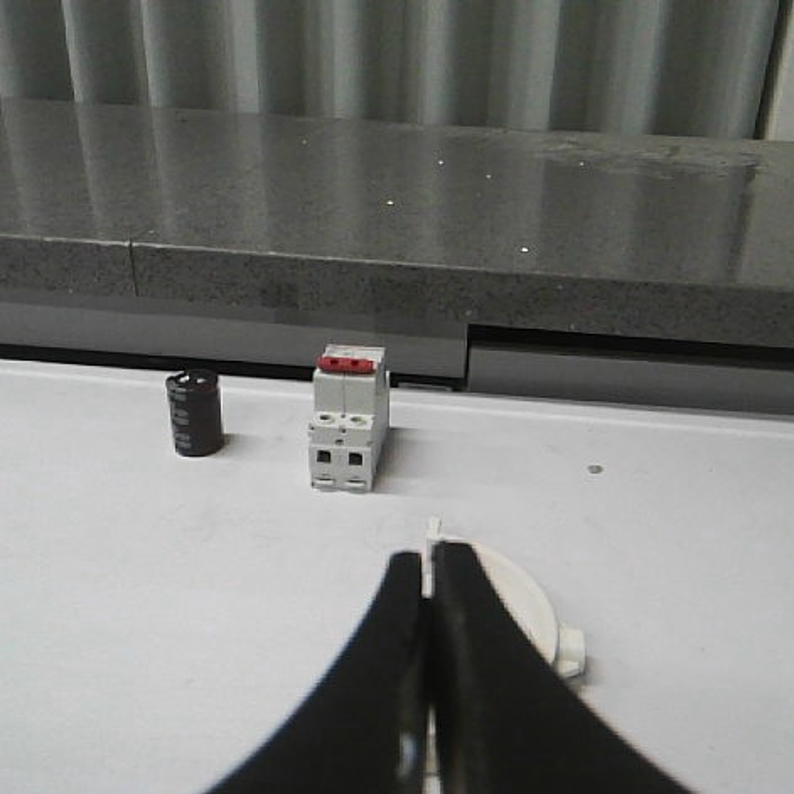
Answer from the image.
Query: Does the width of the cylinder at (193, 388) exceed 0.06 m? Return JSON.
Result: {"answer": false}
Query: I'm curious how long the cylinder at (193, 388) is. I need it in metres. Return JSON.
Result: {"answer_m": 0.053}
